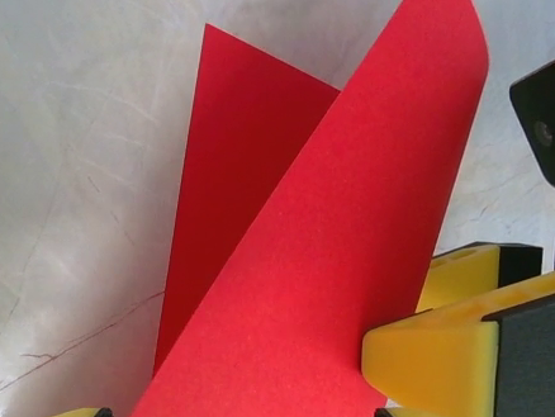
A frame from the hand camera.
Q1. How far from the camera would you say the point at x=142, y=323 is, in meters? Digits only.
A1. 0.133

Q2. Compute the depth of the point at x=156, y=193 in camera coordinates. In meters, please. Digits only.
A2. 0.133

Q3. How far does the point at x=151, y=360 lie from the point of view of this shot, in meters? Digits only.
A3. 0.137

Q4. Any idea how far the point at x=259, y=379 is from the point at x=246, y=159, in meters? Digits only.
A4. 0.068

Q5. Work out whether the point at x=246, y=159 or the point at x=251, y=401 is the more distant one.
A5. point at x=246, y=159

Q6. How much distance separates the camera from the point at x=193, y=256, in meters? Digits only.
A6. 0.144

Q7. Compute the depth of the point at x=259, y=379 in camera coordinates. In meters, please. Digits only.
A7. 0.123

